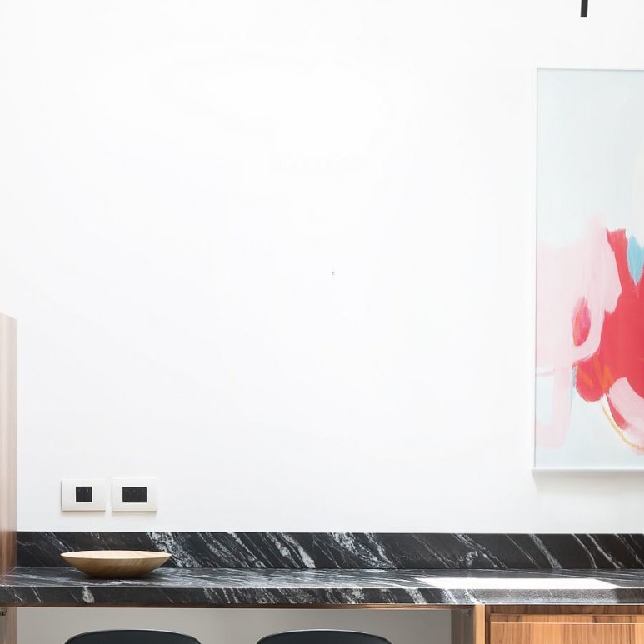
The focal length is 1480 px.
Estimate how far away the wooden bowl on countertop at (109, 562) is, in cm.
410.2
